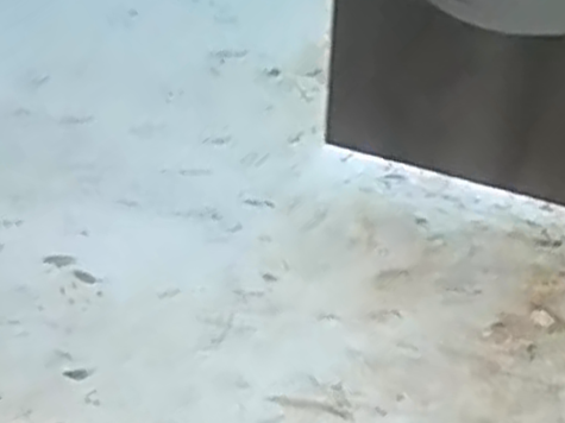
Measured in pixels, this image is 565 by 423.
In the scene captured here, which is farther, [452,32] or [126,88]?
[126,88]

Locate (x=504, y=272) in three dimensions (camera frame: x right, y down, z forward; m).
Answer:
(0.134, 0.037, 0.550)

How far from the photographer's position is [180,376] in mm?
498

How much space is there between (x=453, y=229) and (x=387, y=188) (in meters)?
0.053

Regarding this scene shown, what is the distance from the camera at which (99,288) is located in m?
0.540

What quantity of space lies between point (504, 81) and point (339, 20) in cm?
10.4

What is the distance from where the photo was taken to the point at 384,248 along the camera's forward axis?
0.562 m

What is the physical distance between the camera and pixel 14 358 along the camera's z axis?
19.90 inches

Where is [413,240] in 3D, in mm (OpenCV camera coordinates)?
(82, 18, 566)

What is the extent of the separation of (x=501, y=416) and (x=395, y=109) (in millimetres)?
205

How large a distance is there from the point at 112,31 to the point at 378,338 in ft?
1.116

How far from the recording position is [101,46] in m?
0.675

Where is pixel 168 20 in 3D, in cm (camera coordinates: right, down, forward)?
(-9.2, -15.4, 71.9)

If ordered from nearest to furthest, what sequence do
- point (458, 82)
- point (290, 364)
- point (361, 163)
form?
1. point (290, 364)
2. point (458, 82)
3. point (361, 163)

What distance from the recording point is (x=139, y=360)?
508 mm

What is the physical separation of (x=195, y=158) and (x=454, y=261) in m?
0.189

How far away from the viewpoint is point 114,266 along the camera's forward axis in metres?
0.551

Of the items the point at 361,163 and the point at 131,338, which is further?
the point at 361,163

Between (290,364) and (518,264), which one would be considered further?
(518,264)

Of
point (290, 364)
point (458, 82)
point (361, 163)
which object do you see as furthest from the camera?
point (361, 163)

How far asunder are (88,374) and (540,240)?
288 millimetres

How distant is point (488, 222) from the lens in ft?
1.905

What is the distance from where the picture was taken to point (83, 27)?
2.263 ft
